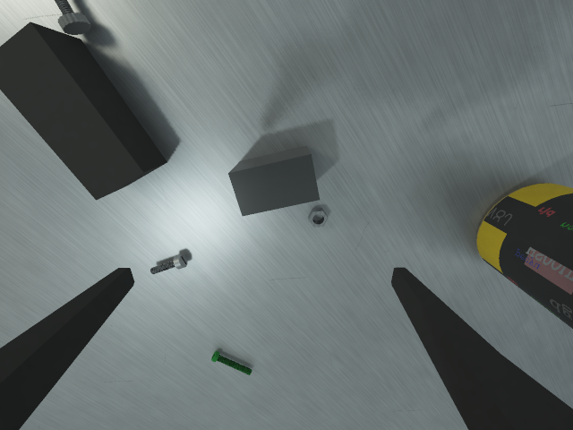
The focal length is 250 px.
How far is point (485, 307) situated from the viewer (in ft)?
0.739

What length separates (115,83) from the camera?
157mm

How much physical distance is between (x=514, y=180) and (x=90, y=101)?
0.911ft

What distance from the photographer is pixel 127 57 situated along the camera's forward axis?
15.1 centimetres

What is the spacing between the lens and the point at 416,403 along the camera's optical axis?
0.921 feet

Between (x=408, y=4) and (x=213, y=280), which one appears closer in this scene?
(x=408, y=4)

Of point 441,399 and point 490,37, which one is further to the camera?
point 441,399

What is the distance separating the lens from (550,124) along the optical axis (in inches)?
6.46

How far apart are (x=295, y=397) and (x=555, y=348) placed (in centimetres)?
27.0

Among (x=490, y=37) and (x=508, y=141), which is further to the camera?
(x=508, y=141)

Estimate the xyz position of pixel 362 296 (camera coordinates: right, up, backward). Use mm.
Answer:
(68, -73, -221)

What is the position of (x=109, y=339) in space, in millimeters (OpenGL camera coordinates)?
(-177, -125, -246)

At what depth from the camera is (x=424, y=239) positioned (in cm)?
19.9

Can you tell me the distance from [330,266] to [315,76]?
0.470 ft

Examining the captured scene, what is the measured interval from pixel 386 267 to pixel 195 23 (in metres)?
0.219

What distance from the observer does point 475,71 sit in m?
0.152

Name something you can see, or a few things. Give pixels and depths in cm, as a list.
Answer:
- bolt (177, 262): 19.6 cm
- block (275, 181): 14.3 cm
- nut (318, 222): 19.0 cm

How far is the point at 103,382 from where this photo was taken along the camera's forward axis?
271mm
